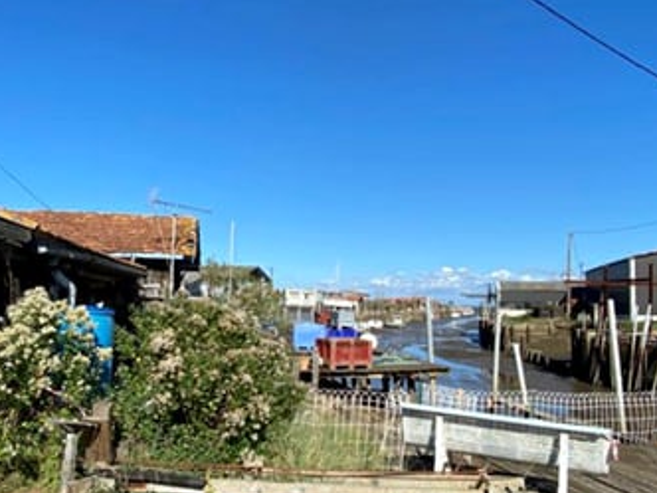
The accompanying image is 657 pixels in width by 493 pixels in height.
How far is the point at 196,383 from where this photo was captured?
18.6 ft

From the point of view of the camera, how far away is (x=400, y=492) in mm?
4849

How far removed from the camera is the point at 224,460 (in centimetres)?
566

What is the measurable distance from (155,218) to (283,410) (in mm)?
14706

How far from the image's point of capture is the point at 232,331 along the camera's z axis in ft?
20.4

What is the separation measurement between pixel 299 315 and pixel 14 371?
19.6m

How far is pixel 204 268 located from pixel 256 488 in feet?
81.3

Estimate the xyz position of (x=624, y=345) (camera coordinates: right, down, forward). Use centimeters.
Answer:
(1260, 422, 2632)

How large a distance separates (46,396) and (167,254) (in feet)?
40.3

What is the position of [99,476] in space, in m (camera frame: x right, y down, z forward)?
(-1.87, 1.88, 5.05)

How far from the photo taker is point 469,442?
224 inches

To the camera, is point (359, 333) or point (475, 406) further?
point (359, 333)

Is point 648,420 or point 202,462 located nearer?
point 202,462

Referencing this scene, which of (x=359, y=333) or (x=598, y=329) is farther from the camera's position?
(x=598, y=329)

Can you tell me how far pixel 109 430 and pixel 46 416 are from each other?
0.56 meters

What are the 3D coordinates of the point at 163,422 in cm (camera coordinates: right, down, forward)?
(-156, 166, 581)

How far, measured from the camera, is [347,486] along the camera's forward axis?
4912 mm

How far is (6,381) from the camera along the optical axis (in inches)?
212

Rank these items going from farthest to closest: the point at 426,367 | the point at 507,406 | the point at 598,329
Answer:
the point at 598,329 > the point at 426,367 > the point at 507,406

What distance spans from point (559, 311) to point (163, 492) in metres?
50.1

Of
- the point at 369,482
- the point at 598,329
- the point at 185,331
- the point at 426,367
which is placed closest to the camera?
the point at 369,482

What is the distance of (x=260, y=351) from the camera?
6214 mm

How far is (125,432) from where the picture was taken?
6000 mm
